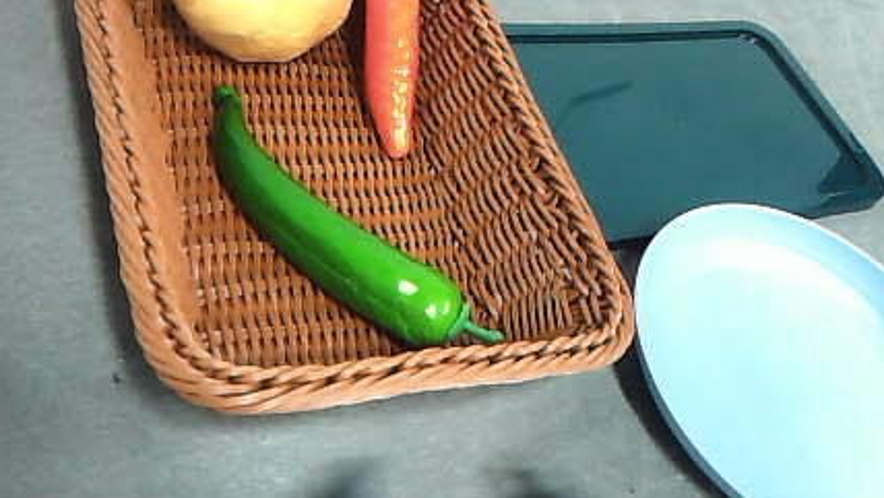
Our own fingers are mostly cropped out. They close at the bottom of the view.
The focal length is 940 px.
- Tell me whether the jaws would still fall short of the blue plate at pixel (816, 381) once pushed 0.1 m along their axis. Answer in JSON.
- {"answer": true}
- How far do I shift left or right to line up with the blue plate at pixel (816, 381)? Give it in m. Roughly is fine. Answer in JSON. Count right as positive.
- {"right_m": 0.19}
